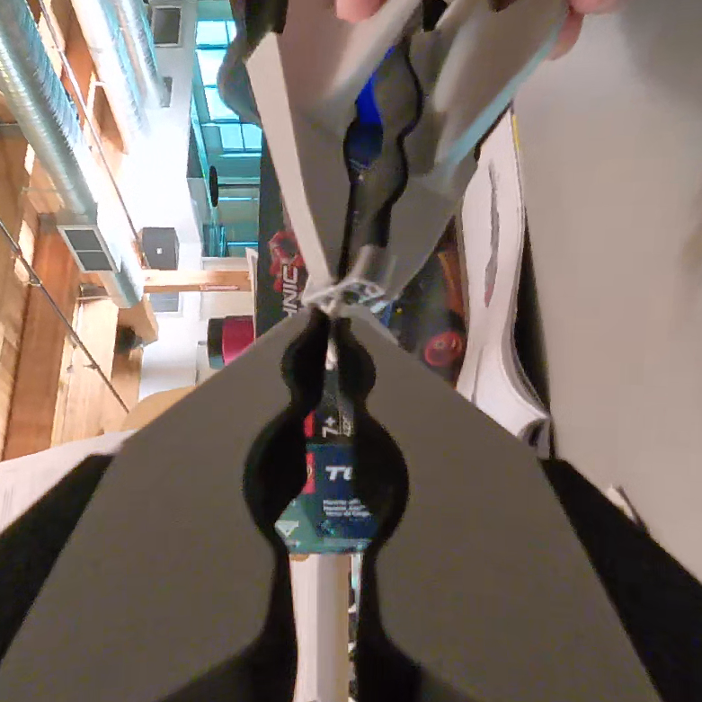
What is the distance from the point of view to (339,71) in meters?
0.161

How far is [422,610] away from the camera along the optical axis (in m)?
0.074

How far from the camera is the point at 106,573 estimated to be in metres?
0.077

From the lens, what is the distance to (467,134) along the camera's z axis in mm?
171

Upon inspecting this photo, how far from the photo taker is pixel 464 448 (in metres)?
0.099

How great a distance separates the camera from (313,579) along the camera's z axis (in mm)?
506

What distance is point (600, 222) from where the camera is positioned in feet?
0.827

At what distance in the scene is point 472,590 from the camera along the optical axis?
0.251ft
